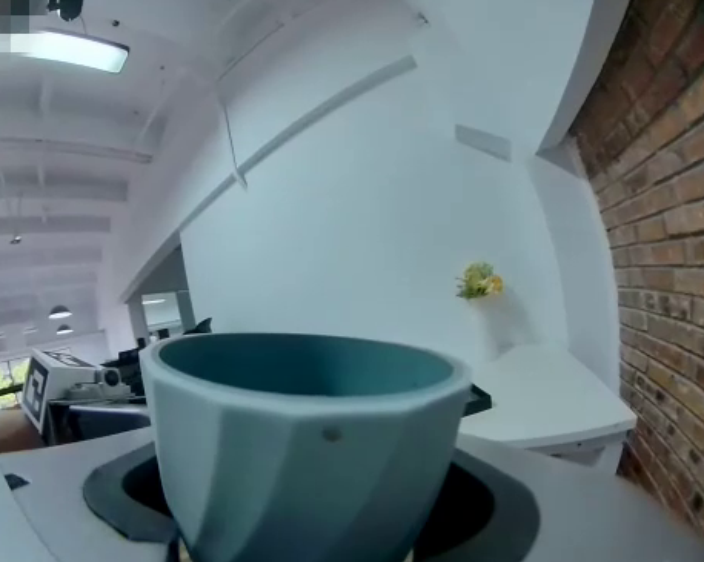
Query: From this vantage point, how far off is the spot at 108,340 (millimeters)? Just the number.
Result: 4321
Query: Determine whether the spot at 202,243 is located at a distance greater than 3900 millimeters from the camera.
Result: no
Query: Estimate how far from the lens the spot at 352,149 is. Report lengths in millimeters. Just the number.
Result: 1097
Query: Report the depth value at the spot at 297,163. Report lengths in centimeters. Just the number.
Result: 123.5
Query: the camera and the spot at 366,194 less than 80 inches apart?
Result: yes
